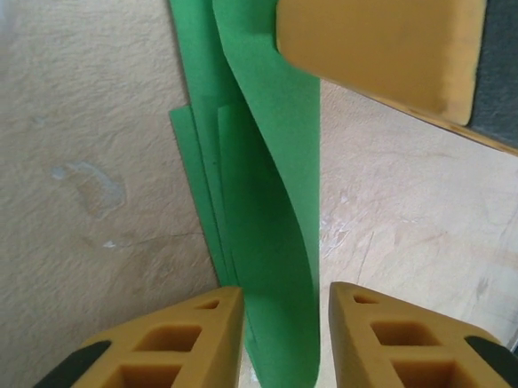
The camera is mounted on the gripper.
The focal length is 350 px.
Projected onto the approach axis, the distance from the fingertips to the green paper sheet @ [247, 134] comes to 0.5 in.
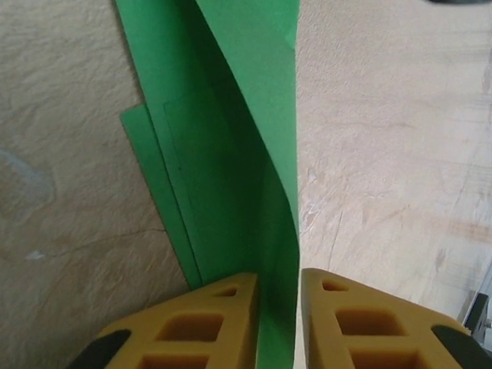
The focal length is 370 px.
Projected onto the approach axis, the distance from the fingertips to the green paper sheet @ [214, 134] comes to 0.3 in.
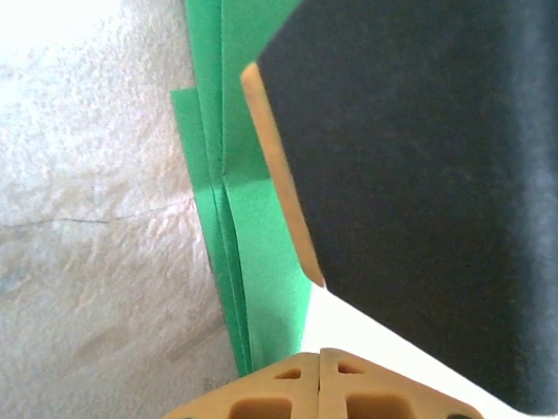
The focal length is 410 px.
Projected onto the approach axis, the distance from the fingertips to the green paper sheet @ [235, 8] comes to 1.0 in.
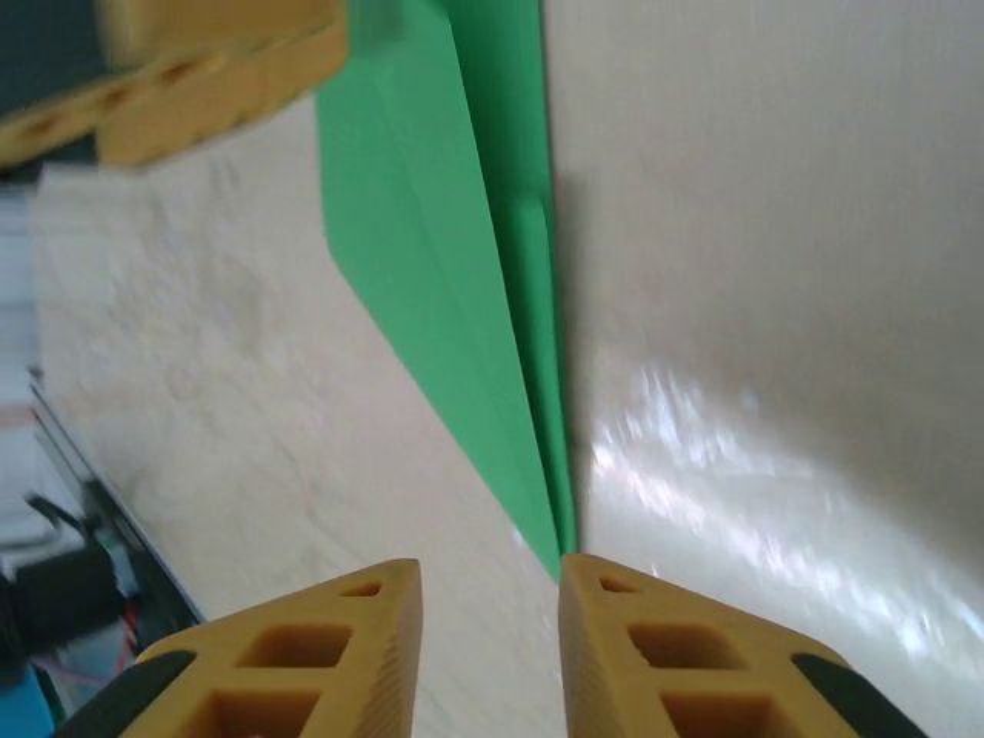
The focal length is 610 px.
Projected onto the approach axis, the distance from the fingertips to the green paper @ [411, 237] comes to 4.3 in.
